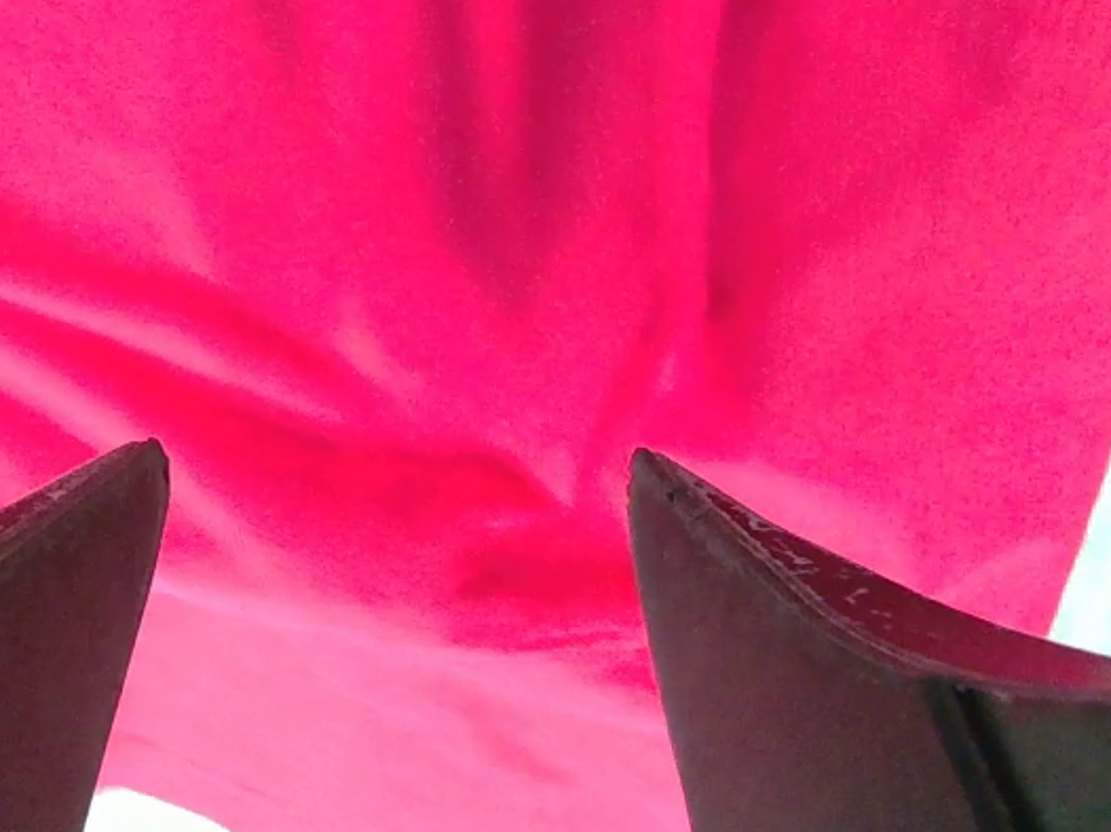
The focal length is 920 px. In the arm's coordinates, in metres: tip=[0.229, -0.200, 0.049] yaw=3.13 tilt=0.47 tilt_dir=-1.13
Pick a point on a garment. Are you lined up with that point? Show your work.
Garment: at (417, 176)
Going straight down, the gripper lands at: (437, 378)
Offset right in the picture ≈ -0.004 m
Offset up in the picture ≈ 0.039 m
Picture right, in the arm's axes = (cos(yaw), sin(yaw)) = (cos(3.13), sin(3.13)) = (-1.000, 0.012)
Picture up, in the arm's axes = (-sin(yaw), cos(yaw)) = (-0.012, -1.000)
Move = offset right × picture right + offset up × picture up = -0.004 × (-1.000, 0.012) + 0.039 × (-0.012, -1.000) = (0.004, -0.039) m
Goal = tip + move = (0.229, -0.200) + (0.004, -0.039) = (0.233, -0.239) m
Distance to move = √(0.004² + (-0.039)²) = 0.039 m
Lined up (within 0.02 m)? 0.039 ≥ 0.02, so no
